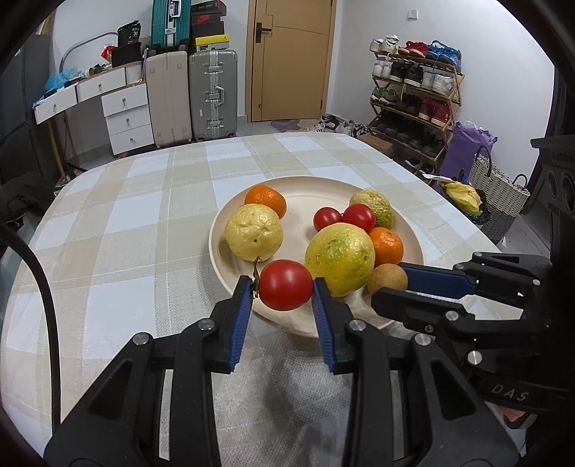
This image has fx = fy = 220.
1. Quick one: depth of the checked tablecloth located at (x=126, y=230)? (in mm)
209
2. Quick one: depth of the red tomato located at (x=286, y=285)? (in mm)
106
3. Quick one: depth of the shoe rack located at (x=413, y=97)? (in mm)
1162
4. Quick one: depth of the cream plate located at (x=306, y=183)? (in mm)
264
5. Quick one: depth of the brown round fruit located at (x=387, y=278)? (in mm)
118
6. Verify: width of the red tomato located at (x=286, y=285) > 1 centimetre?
Yep.
